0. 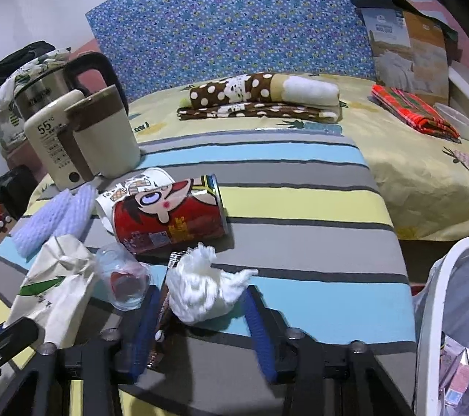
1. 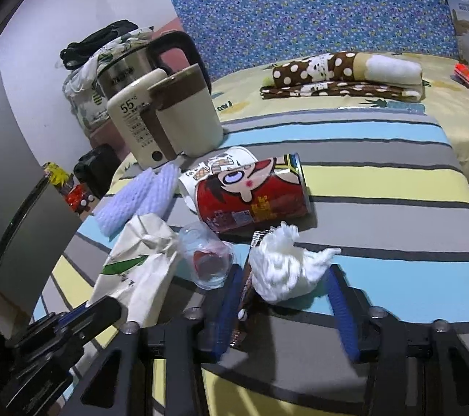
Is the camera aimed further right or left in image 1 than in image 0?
left

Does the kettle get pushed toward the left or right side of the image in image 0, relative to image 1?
left

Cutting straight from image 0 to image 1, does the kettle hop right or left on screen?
right

